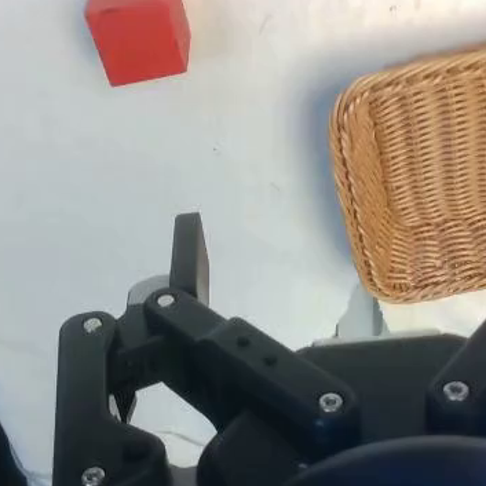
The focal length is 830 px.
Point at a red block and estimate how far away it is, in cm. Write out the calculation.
Position in the image: (138, 21)
Edges: (94, 37), (186, 19)
Apparent size = sqrt((186 - 94)^2 + (37 - 19)^2) = 94 px
Actual size ≈ 5.9 cm
Depth = focal length * actual size / apparent size = 830 * 5.9 / 94 = 52.1 cm
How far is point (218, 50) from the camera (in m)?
0.562
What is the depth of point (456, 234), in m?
0.644
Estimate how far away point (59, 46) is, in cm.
56.1
